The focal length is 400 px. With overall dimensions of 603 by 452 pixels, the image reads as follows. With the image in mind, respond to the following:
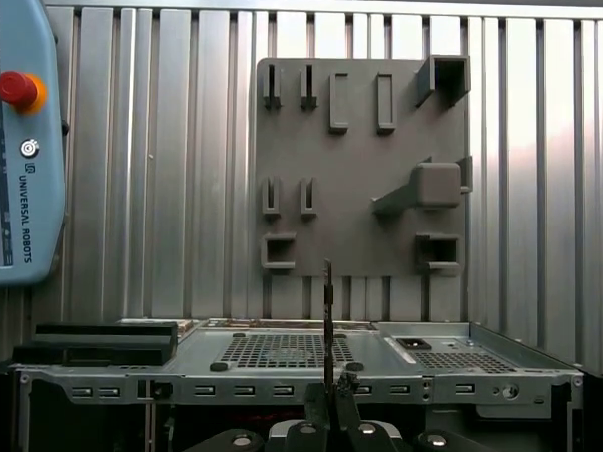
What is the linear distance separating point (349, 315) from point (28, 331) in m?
0.317

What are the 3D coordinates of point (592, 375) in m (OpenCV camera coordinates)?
(0.169, 0.087, 0.224)

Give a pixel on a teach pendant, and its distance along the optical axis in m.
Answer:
[21,142], 0.354 m

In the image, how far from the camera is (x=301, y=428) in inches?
4.45

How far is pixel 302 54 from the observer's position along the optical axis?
40.4 cm

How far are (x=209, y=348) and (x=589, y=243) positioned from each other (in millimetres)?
383

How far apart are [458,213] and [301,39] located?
236mm

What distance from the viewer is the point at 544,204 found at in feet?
1.306

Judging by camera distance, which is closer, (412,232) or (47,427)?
(47,427)

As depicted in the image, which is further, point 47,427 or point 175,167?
point 175,167

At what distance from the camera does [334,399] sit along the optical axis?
0.464 feet

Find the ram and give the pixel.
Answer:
(327, 322)

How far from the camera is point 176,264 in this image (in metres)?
0.390

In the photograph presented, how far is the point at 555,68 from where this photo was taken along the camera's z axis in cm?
40.8

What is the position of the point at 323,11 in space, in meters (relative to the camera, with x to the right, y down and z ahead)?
(0.023, -0.220, 0.408)

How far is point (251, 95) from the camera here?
400 mm

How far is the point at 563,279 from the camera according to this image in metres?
0.393

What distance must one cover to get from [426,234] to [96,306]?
0.326 meters

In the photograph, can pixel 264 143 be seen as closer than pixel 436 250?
No
